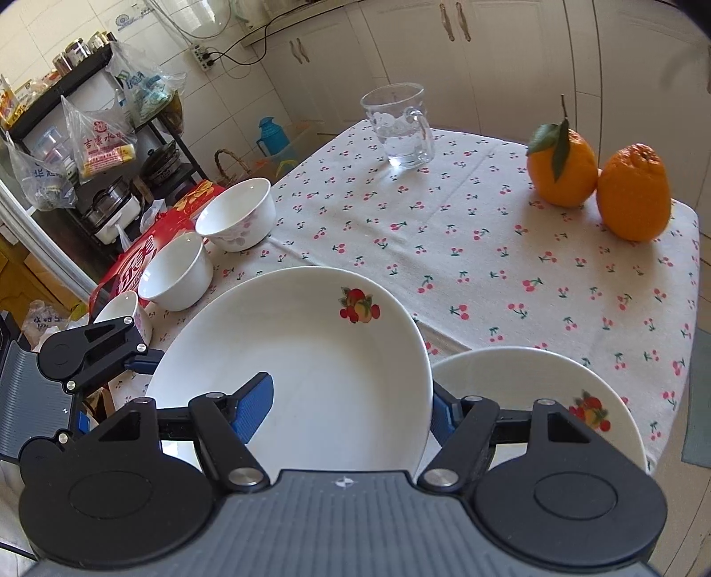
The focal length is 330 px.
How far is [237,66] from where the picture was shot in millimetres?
1383

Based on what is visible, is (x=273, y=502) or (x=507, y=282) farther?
(x=507, y=282)

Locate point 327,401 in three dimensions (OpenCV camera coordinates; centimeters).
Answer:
(-0.9, 4.8, 15.8)

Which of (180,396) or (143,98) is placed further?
(143,98)

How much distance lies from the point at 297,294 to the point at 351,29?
1.33 meters

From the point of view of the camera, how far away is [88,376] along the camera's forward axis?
0.553 feet

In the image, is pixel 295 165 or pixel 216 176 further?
pixel 216 176

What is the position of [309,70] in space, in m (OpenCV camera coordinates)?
(-0.172, -1.144, 1.314)

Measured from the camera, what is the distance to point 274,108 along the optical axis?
65.52 inches

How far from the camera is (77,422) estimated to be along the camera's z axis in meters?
0.15

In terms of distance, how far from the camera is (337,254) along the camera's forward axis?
341mm

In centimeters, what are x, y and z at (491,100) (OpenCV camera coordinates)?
(49.3, -68.9, 87.8)

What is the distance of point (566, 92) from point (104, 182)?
188.2 cm

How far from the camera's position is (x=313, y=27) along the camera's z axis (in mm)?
1048

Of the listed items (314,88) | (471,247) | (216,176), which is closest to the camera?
(471,247)

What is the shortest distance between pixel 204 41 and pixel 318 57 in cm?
64.5

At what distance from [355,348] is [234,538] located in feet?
0.42

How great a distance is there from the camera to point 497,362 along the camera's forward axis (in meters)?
0.18

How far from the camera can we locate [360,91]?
125.2 cm

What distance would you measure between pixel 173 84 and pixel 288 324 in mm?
1266

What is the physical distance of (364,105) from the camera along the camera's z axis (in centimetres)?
34.1

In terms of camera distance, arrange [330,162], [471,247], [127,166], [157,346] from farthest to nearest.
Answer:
[127,166] > [330,162] > [157,346] > [471,247]

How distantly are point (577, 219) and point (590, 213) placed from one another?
20 millimetres
